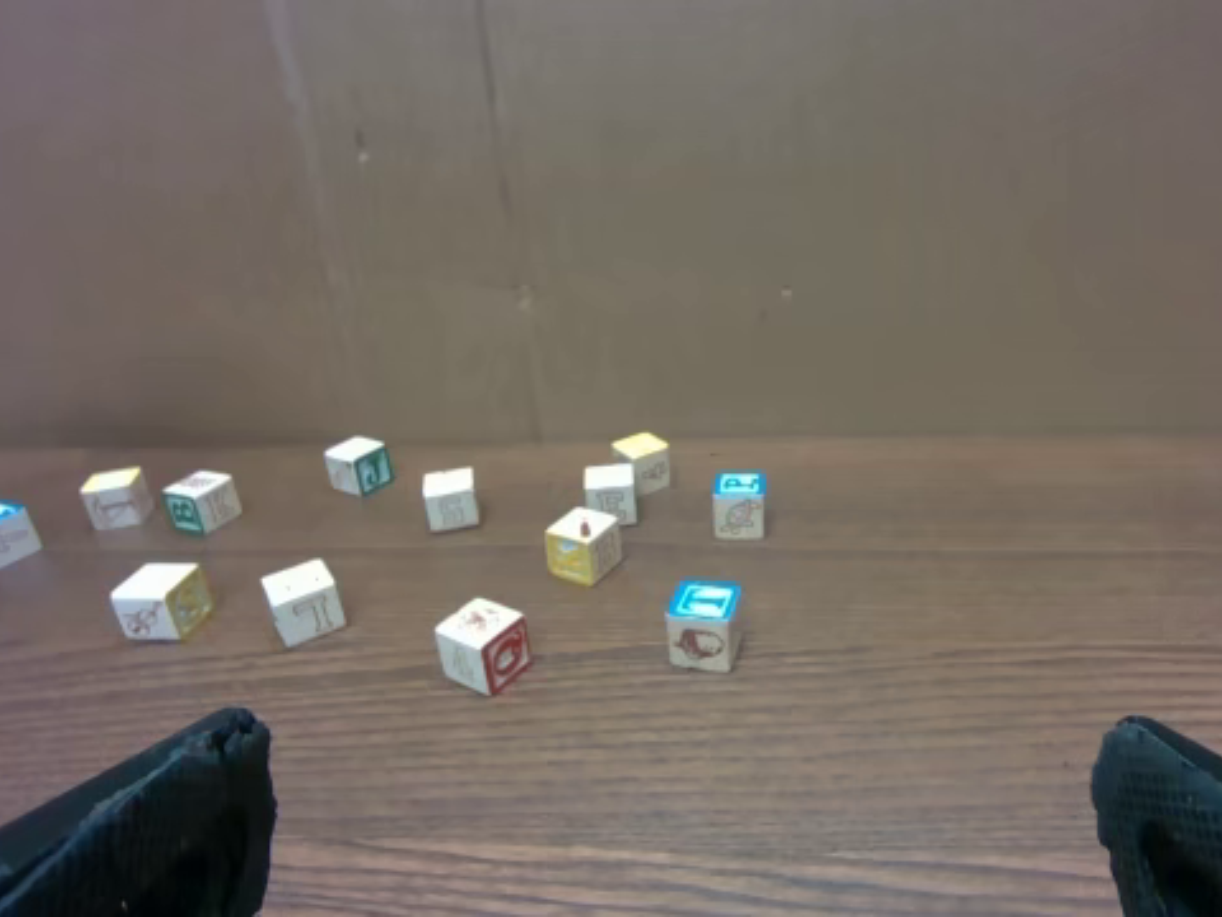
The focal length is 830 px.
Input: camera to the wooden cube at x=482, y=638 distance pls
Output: 37.7 centimetres
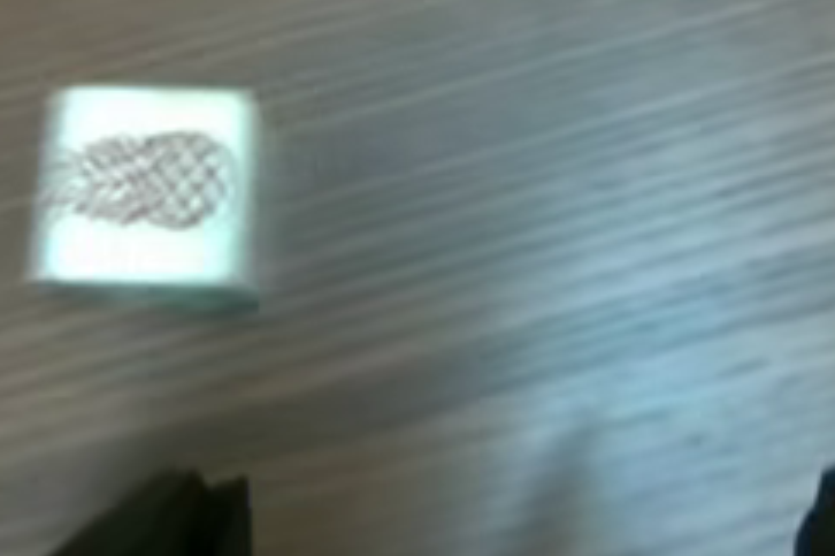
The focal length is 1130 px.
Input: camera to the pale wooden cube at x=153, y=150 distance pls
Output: 17.2 centimetres
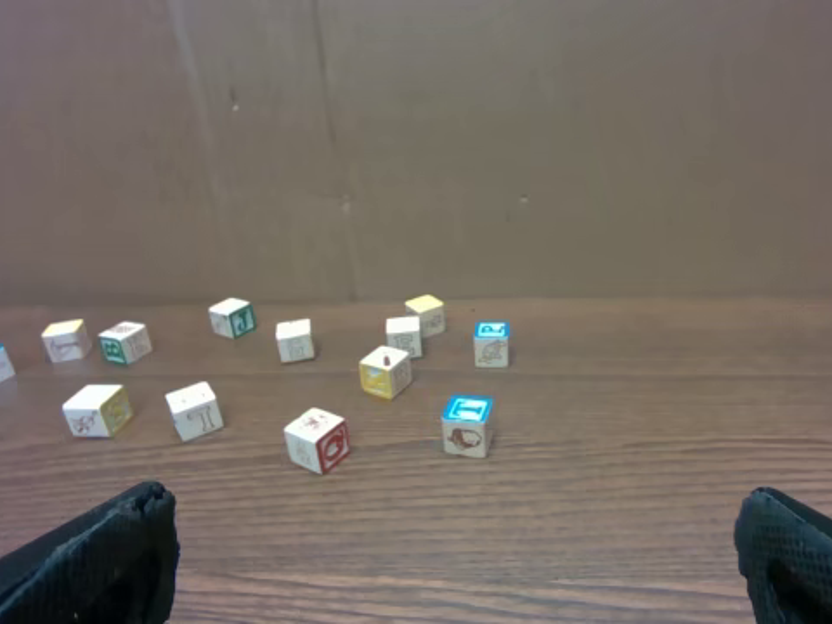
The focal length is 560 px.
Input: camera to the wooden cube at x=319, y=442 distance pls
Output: 37.4 centimetres
